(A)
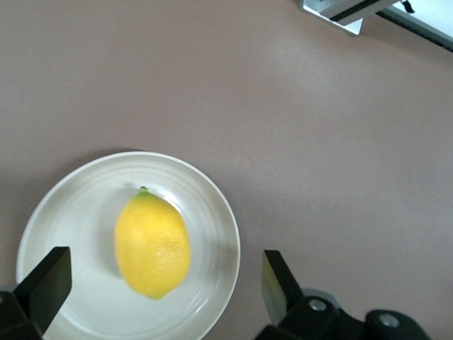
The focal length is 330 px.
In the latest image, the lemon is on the left.
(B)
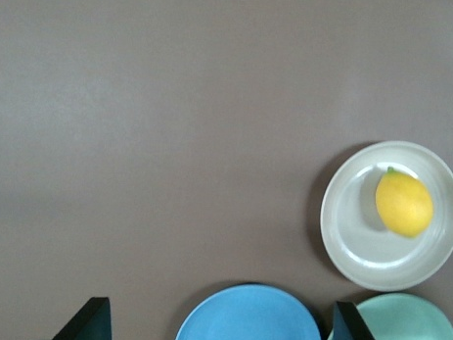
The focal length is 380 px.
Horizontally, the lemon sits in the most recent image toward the right.
